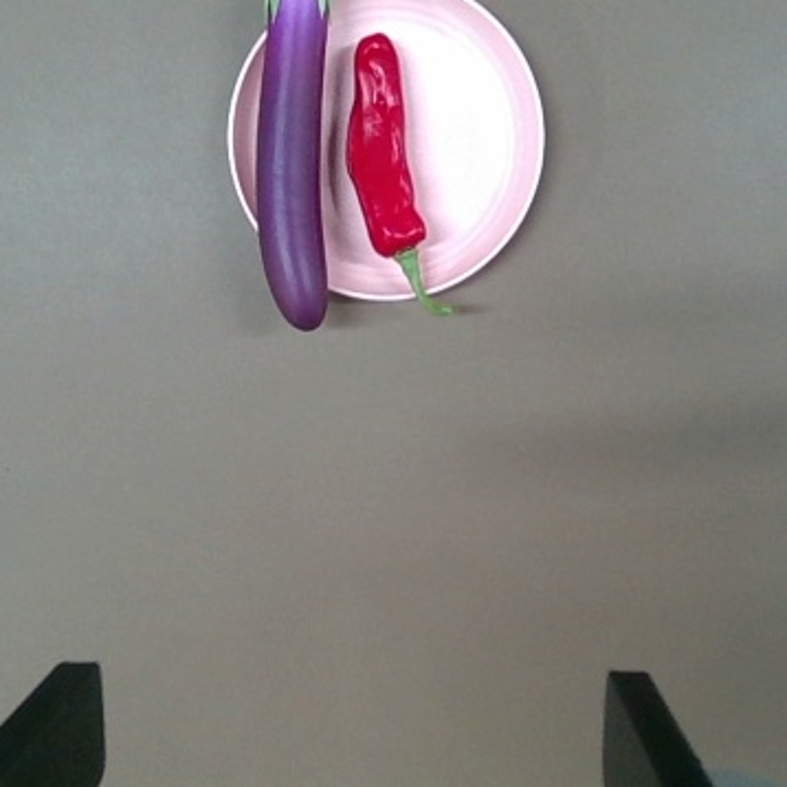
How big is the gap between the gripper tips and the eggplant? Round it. About 40 cm.
